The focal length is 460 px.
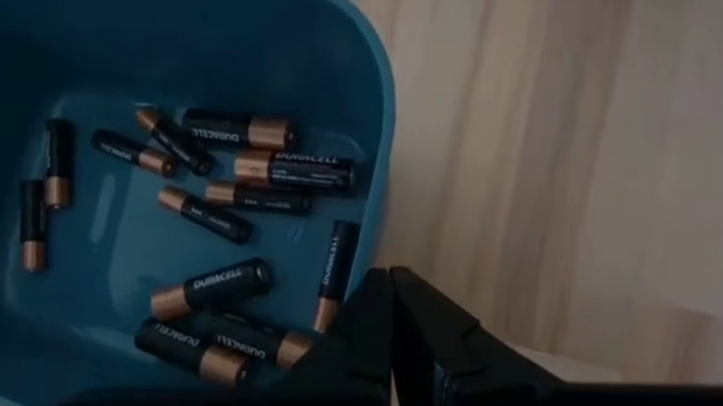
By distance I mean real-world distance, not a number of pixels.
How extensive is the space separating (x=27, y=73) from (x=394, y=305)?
203 millimetres

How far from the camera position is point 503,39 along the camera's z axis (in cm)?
18.2

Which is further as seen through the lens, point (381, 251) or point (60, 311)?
point (60, 311)

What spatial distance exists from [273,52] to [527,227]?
10.8 cm

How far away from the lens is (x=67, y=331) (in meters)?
0.200

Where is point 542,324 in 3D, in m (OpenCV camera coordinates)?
(0.064, 0.043, 0.164)

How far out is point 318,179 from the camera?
0.178m

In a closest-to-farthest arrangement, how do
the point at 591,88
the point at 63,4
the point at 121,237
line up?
the point at 63,4
the point at 591,88
the point at 121,237

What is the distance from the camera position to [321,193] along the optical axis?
0.184 metres

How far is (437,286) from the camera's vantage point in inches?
6.82

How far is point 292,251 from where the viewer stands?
0.186 m

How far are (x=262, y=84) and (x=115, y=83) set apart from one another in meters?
0.080

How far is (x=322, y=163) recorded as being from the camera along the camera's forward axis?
7.05 inches

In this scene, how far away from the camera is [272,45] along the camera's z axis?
5.33 inches

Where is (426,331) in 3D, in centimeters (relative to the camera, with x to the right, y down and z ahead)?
(1.0, 2.1, 7.3)

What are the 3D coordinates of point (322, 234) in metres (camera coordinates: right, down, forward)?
(-0.016, 0.013, 0.184)

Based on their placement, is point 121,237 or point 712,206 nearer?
point 712,206

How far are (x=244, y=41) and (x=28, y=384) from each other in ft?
0.481

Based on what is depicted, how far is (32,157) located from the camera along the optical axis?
211 millimetres

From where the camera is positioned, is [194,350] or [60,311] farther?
[60,311]

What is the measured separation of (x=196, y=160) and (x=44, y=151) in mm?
86

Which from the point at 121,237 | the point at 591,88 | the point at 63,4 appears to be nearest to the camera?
the point at 63,4

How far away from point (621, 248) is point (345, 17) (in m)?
0.124
